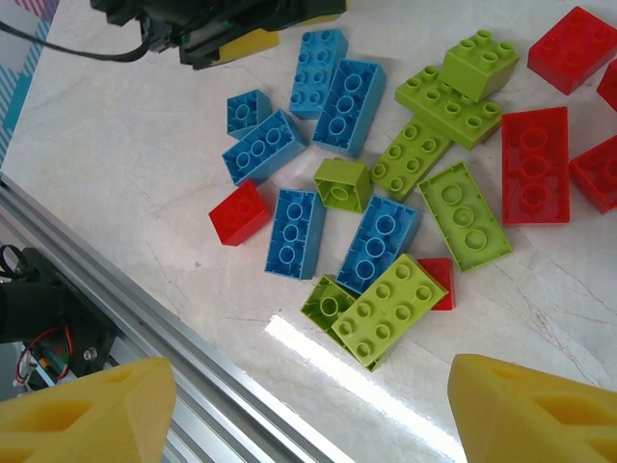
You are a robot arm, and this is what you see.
- How far is the red lego at (579, 45) displaced sideways from the gripper fingers?
- right: 150 mm
- How big is the gap between the gripper tips and the lime green brick at (476, 240)?
- 174 mm
- In the end effector frame, what up/down move lines me up with the red lego at (579, 45)?
- up: 74 mm
- Looking down the gripper's axis, how far ahead of the tips is the red lego at (579, 45)?
- 164 mm
